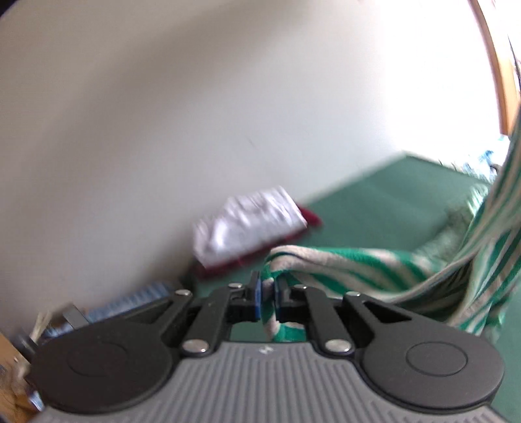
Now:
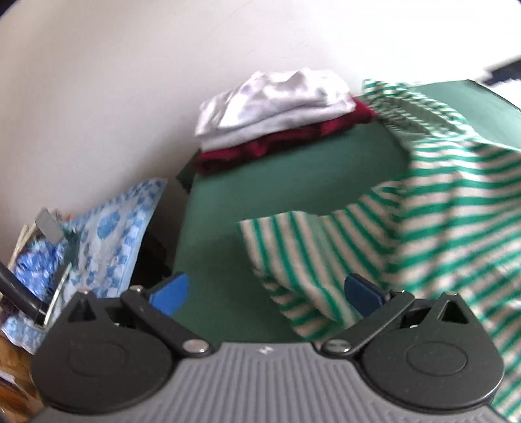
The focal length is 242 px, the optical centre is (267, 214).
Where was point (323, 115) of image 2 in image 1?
[285, 230]
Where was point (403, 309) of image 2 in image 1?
on the gripper
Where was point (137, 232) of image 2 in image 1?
hidden
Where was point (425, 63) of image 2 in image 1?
[366, 153]
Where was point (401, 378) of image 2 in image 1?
on the gripper
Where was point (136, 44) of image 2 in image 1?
[135, 172]
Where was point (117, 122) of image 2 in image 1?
[124, 235]
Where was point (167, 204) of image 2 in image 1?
hidden
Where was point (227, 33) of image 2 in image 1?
[206, 163]
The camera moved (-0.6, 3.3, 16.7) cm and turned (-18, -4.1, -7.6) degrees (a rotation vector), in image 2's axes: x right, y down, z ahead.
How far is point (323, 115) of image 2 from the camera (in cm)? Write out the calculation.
Same point in image 1: (285, 230)
Lens distortion: too large to triangulate
Estimated depth: about 34.6 cm
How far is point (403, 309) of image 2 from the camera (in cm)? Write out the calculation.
Same point in image 1: it moves with the camera, so can't triangulate
Estimated depth: about 7.4 cm
